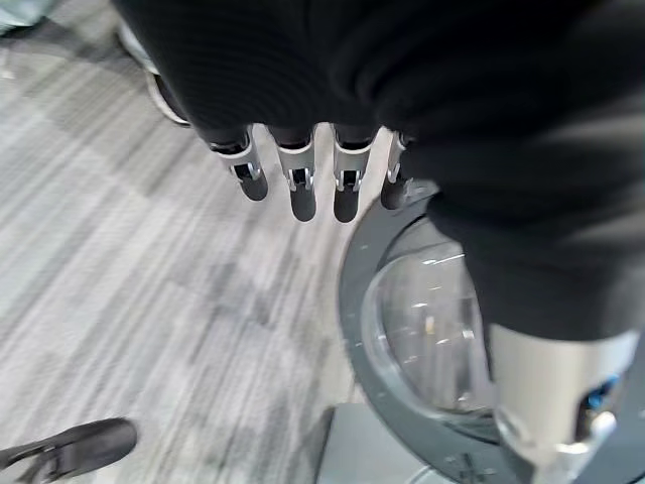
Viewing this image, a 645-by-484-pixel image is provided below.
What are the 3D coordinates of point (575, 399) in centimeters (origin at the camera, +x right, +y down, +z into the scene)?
(5.3, 3.0, 6.8)

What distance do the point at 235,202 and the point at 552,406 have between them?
2.356 feet

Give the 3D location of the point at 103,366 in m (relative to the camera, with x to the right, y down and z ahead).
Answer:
(-0.345, 0.160, 0.483)

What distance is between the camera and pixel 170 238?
603 mm

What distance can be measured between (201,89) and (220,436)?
631 millimetres

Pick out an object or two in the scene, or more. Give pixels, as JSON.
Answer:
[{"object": "clear domed window", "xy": [423, 334]}]

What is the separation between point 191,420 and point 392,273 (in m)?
0.423

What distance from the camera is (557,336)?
2.40 inches

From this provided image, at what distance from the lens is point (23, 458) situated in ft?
1.284

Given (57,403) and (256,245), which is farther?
(256,245)

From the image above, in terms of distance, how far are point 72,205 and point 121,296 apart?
0.170 m

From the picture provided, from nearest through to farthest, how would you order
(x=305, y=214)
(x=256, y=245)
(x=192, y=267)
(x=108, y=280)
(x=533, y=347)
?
(x=533, y=347) → (x=305, y=214) → (x=108, y=280) → (x=192, y=267) → (x=256, y=245)

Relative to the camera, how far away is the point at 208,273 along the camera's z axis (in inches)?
24.77

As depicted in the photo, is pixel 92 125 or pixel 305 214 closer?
pixel 305 214

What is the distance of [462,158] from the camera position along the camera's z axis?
0.160ft

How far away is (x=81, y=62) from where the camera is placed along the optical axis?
0.589 meters

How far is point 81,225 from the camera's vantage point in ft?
1.695

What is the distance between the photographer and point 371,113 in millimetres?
61
